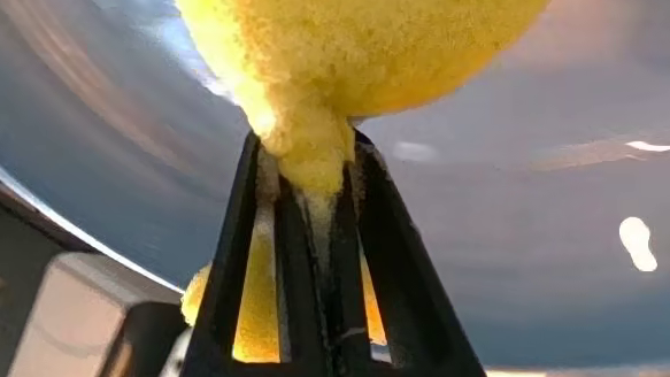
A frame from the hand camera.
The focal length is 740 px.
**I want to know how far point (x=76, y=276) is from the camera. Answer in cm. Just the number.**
40.5

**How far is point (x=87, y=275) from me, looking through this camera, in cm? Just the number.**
40.3

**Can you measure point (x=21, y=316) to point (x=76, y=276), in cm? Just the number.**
5.2

